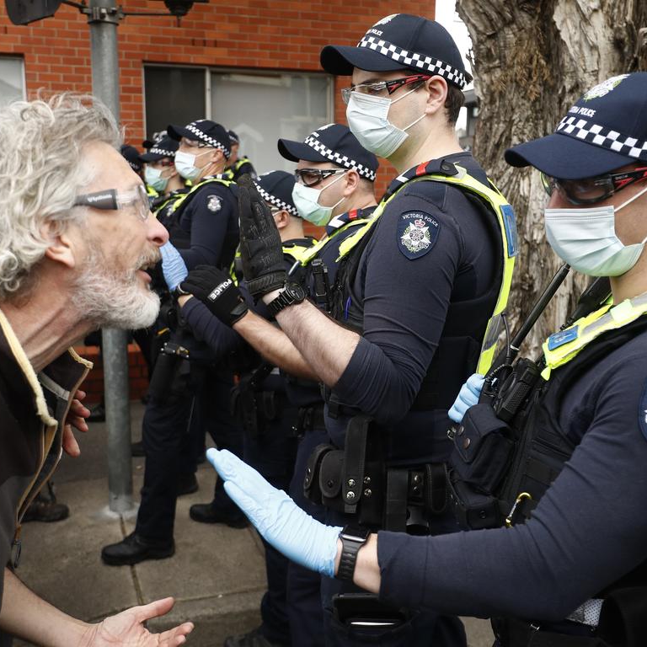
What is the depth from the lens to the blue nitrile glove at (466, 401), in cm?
196.2
